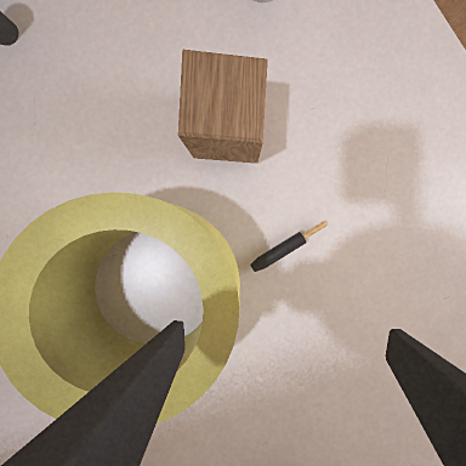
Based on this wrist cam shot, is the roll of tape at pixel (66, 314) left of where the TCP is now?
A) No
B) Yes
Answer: B)
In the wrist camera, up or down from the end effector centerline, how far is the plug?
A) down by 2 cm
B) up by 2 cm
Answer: B)
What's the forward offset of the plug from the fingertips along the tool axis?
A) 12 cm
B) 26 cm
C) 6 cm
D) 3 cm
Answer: C)
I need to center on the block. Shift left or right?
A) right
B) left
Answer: B)
